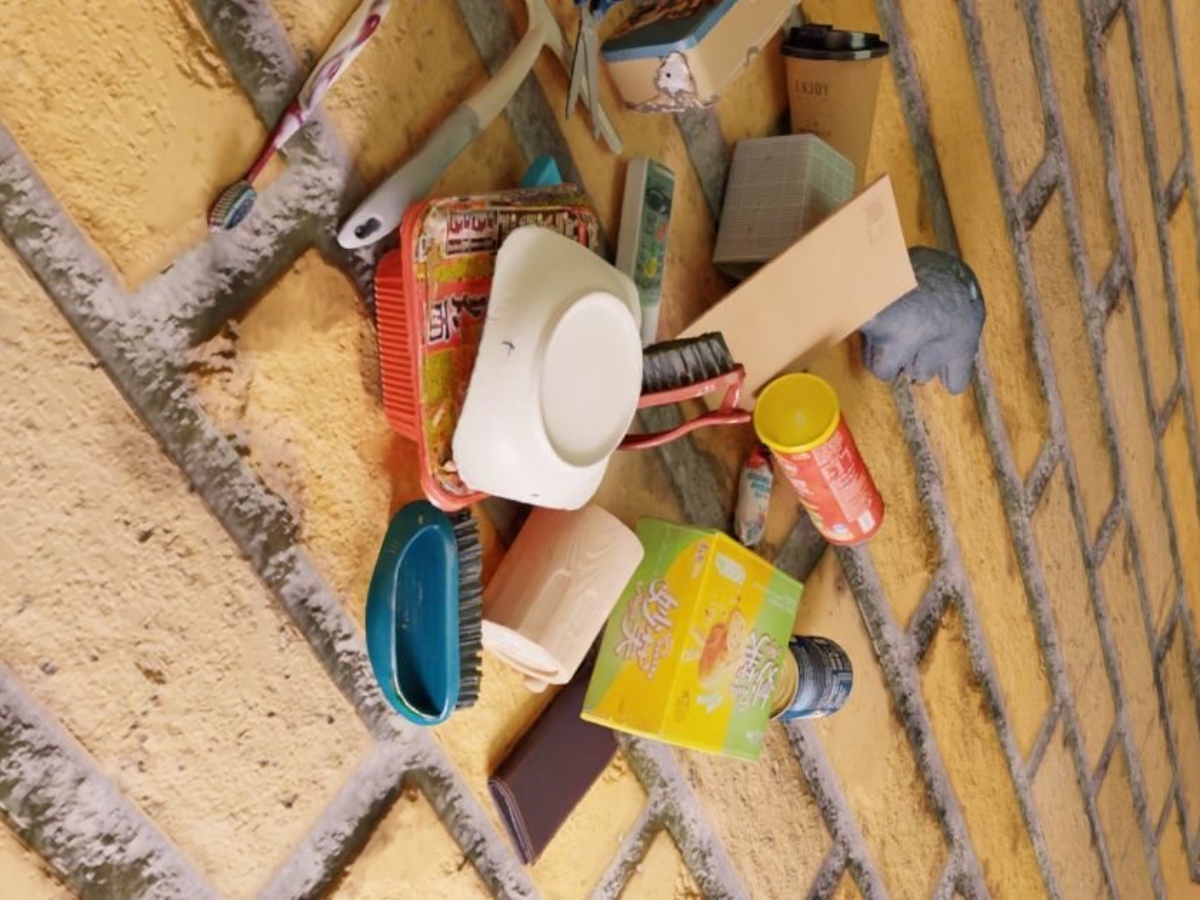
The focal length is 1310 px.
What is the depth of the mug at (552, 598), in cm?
90.8
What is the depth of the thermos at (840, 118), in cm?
113.5
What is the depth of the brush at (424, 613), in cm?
81.0
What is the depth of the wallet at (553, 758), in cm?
96.2
